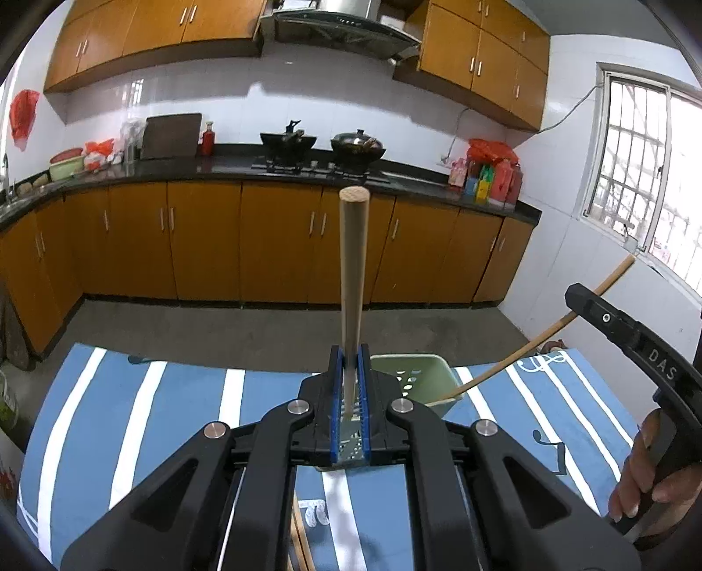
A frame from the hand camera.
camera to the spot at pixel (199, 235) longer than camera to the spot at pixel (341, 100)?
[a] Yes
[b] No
[b]
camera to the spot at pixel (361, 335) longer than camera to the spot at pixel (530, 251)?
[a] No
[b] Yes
[a]
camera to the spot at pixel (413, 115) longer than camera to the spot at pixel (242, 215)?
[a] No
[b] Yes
[b]
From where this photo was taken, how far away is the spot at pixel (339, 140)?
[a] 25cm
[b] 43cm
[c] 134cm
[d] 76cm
[c]
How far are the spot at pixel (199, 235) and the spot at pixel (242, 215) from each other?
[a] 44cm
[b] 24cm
[b]
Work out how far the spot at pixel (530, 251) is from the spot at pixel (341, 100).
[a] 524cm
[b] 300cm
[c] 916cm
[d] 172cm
[d]
